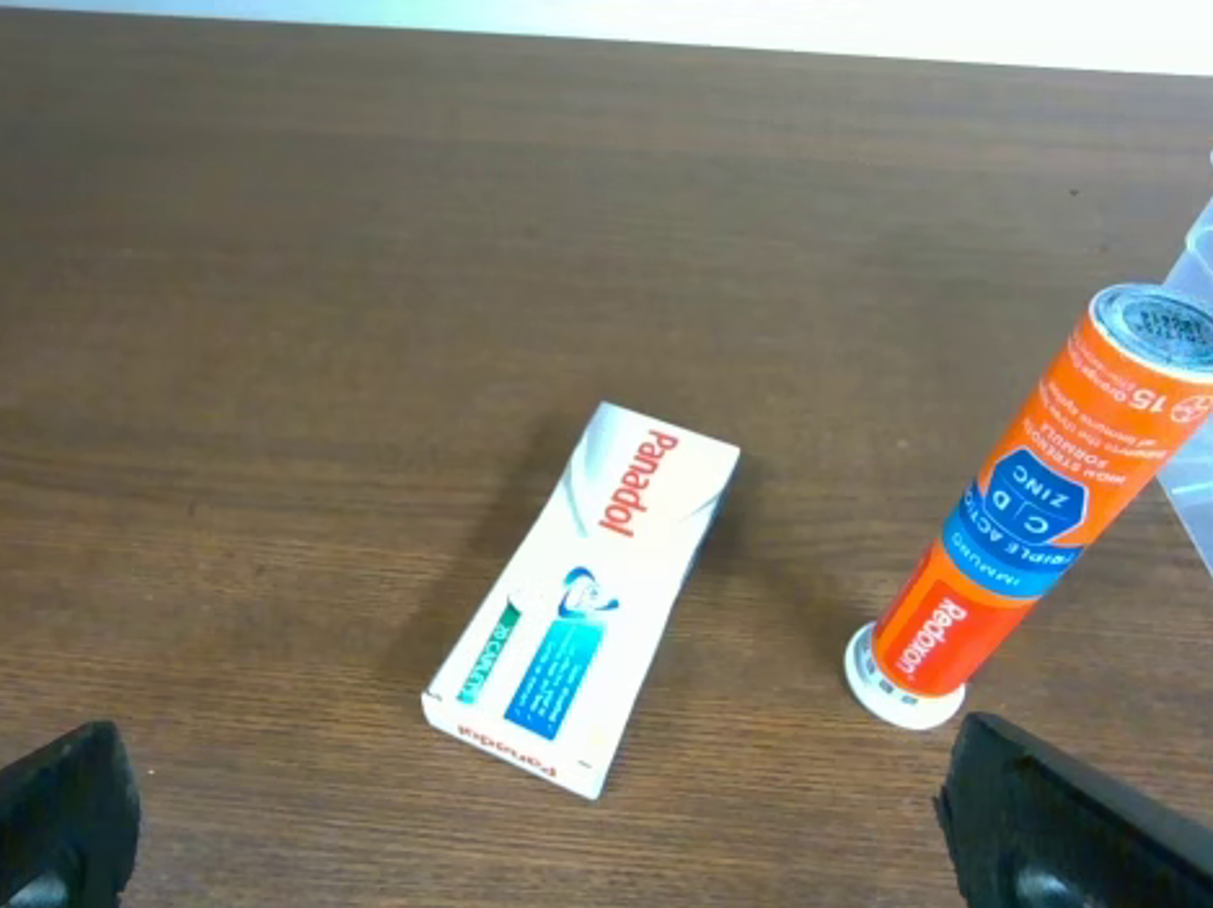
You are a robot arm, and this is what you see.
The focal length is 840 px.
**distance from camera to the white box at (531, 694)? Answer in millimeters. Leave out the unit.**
216

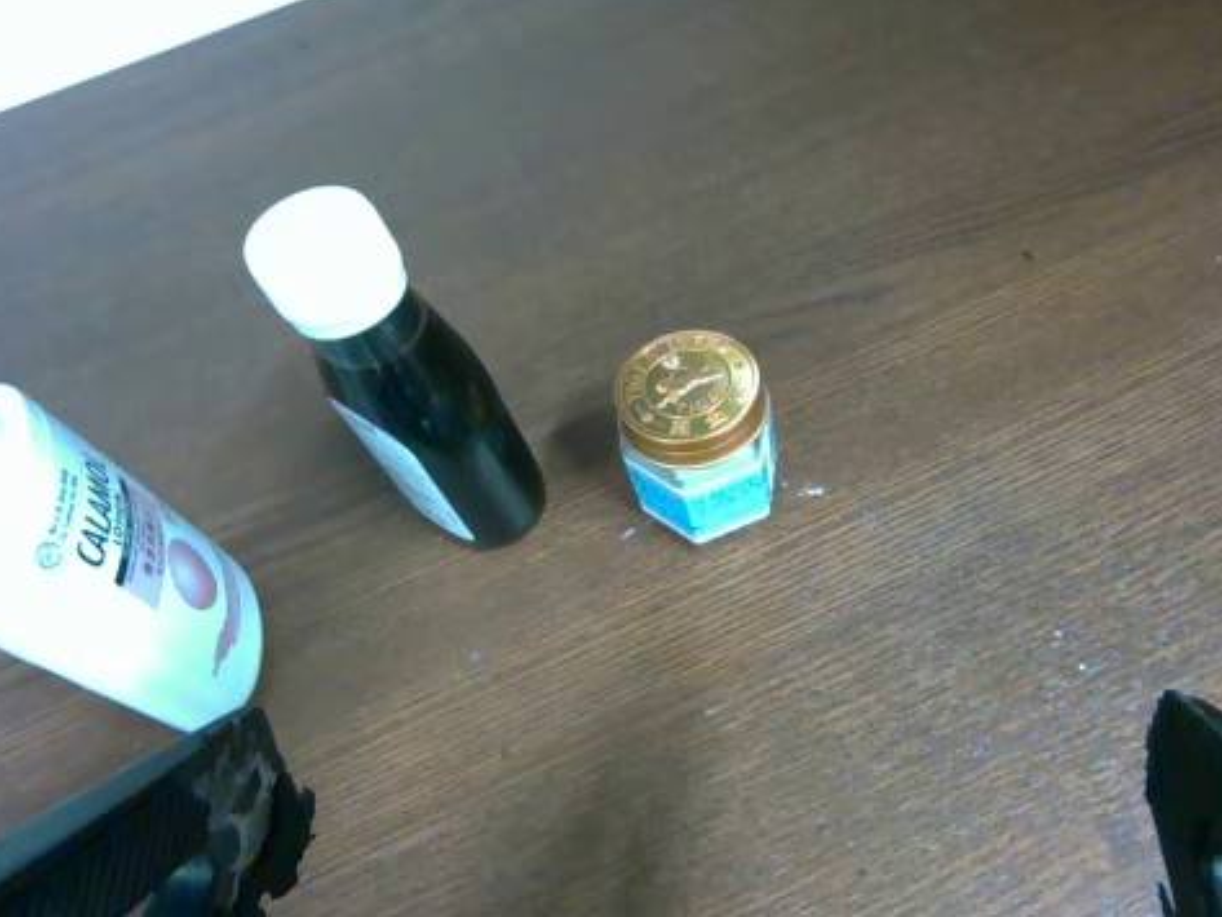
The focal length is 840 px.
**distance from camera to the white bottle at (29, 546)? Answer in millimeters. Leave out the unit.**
171

